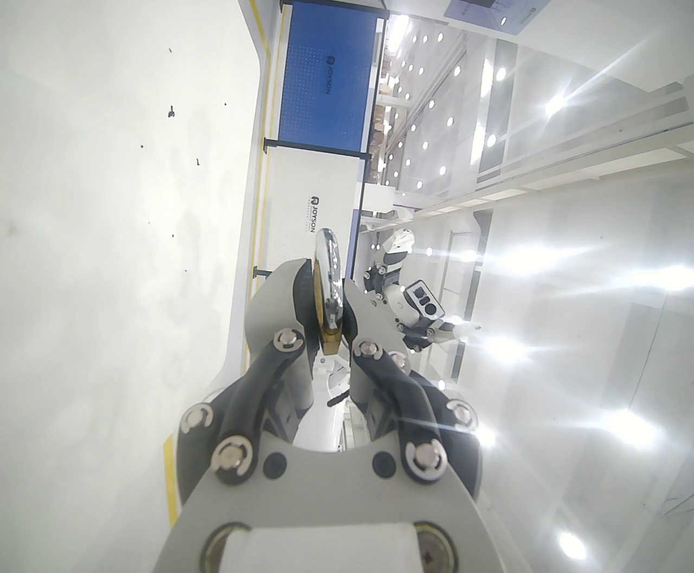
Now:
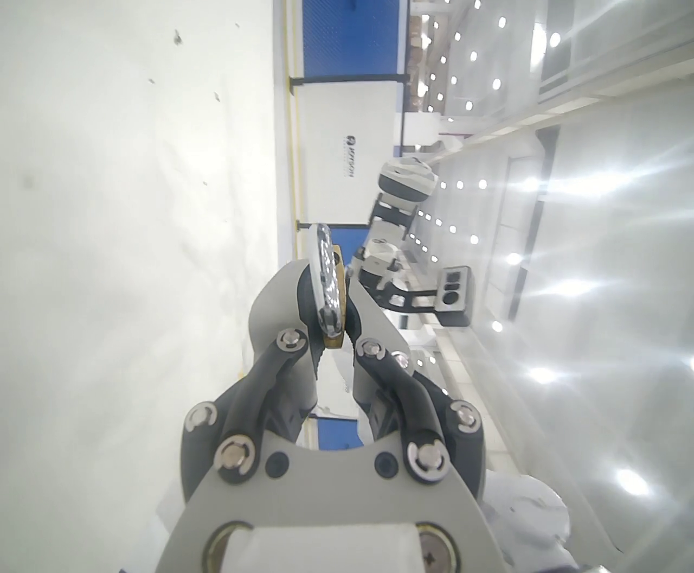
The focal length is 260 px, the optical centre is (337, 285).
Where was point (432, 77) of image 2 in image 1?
[390, 157]
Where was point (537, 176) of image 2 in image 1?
[474, 250]
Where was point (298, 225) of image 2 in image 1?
[255, 272]
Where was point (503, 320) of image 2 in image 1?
[447, 378]
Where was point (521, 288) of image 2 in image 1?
[463, 348]
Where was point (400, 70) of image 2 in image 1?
[363, 149]
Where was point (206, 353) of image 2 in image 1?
[144, 404]
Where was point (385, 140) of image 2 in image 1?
[346, 203]
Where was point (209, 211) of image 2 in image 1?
[172, 260]
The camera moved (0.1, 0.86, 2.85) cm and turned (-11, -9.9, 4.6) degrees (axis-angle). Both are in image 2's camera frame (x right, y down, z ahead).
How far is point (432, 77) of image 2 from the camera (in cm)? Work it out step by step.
Match in image 1: (390, 157)
Lens distortion: too large to triangulate
Depth: about 532.8 cm
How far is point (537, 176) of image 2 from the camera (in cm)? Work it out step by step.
Match in image 1: (474, 250)
Lens distortion: too large to triangulate
Depth: about 400.7 cm
